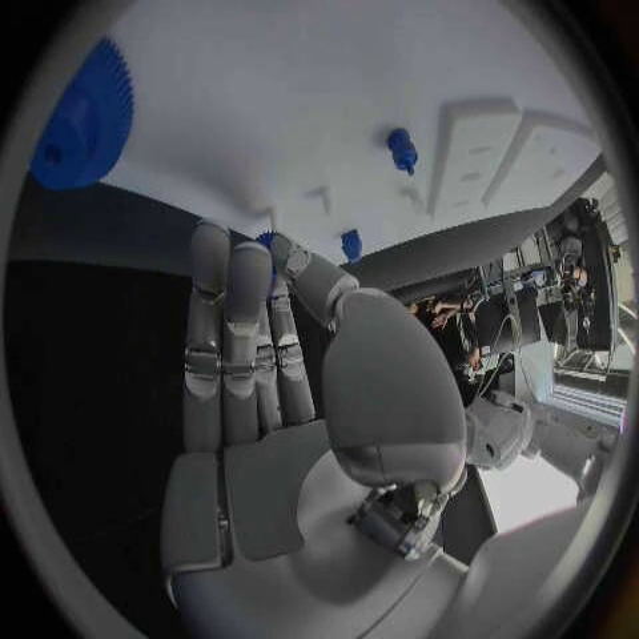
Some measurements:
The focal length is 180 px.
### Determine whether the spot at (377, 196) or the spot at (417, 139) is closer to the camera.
spot at (417, 139)

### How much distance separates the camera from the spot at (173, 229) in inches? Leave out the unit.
4.5

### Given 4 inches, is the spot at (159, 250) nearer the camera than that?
No

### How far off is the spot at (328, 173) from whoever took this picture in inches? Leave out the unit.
3.9

